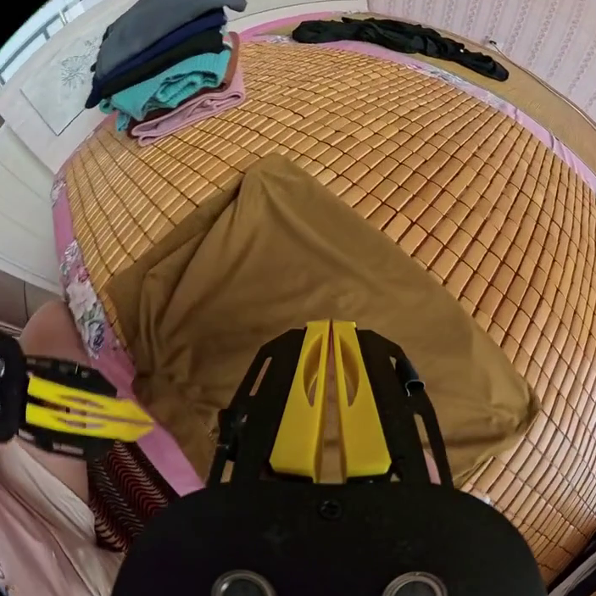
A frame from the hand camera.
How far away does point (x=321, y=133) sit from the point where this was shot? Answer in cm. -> 34.6 cm
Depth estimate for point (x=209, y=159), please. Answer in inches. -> 14.1 in
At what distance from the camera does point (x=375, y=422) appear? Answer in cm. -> 6.3 cm
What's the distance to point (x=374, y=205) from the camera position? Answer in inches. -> 11.3 in
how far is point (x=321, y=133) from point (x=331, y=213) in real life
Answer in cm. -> 19.4 cm
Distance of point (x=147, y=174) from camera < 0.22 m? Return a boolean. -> false
